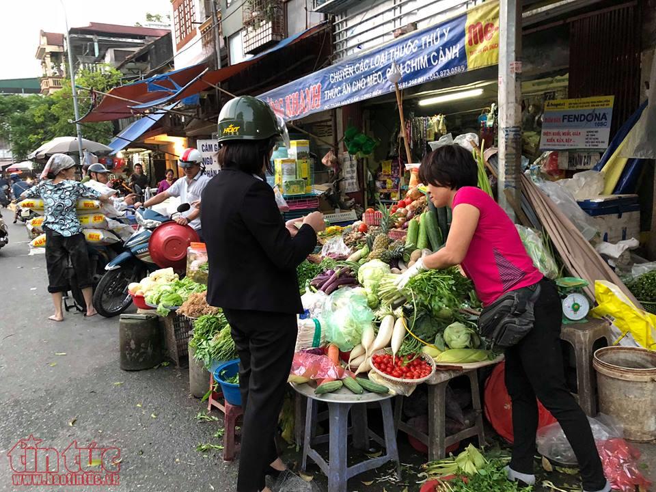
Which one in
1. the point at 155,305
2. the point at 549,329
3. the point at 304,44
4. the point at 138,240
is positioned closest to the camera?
the point at 549,329

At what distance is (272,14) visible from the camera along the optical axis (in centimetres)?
1016

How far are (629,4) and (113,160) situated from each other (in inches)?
956

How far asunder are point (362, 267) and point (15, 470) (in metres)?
2.92

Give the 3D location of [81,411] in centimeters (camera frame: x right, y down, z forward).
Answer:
(-212, 142, 407)

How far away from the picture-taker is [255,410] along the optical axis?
8.33 ft

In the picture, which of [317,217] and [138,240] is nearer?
[317,217]

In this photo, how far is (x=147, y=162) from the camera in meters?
25.6

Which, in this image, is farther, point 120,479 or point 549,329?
point 120,479

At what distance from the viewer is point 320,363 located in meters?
3.05

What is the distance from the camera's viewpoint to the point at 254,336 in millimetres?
2508

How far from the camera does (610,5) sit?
17.0 ft

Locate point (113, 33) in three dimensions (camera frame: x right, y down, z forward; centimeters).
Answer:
(-1760, -1738, 3878)

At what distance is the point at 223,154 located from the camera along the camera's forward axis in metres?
2.48

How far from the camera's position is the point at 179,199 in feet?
21.5

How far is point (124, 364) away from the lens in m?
4.80

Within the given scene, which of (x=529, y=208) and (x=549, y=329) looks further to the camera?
(x=529, y=208)

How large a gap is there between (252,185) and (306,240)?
1.32 ft

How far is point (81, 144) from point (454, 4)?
13.7 metres

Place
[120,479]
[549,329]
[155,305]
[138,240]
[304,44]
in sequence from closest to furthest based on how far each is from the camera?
[549,329] → [120,479] → [155,305] → [138,240] → [304,44]

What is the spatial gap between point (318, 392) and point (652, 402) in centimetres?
220

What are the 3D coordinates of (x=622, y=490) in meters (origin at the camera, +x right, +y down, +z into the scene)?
(1.65, 1.37, 2.65)

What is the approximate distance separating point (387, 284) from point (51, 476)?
2.66m
